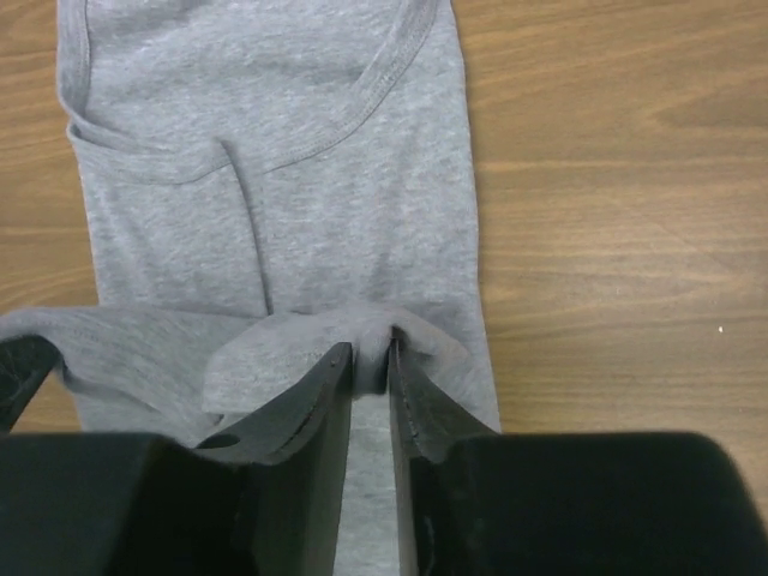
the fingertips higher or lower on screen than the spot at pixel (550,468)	higher
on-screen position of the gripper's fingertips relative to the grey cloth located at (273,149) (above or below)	below
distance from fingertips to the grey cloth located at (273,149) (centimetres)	14
